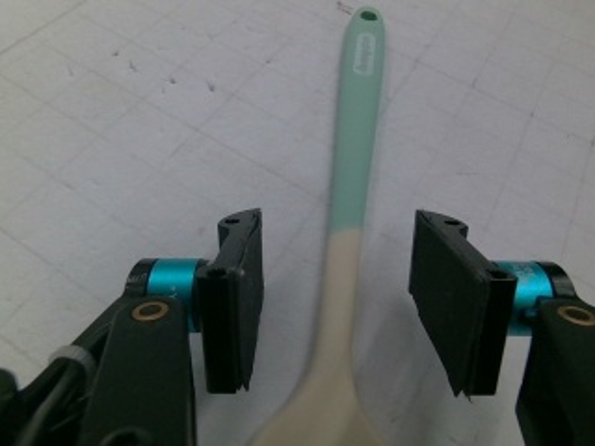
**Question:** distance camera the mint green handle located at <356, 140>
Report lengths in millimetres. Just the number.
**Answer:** 135

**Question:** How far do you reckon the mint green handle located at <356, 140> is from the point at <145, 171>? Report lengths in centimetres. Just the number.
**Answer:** 6.9

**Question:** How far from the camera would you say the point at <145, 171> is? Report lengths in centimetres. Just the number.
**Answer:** 12.7

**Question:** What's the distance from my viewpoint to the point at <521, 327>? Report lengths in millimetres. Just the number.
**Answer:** 73

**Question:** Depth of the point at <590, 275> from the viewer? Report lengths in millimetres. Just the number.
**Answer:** 122

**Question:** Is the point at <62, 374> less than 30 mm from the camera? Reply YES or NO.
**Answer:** NO.

